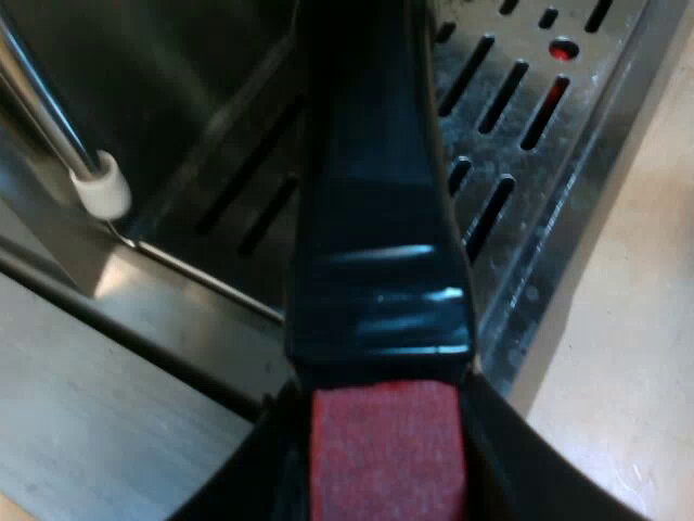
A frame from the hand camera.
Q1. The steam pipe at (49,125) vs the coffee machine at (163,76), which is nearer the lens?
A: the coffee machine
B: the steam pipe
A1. B

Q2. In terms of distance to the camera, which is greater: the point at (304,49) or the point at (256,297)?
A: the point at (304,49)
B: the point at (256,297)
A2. B

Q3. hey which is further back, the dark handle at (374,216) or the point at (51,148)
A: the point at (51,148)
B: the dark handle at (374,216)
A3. A

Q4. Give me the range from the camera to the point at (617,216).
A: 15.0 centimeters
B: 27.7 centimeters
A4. B

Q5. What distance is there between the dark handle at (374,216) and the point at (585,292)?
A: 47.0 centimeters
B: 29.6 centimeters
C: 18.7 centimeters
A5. C

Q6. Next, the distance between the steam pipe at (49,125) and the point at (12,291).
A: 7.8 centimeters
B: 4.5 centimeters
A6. A

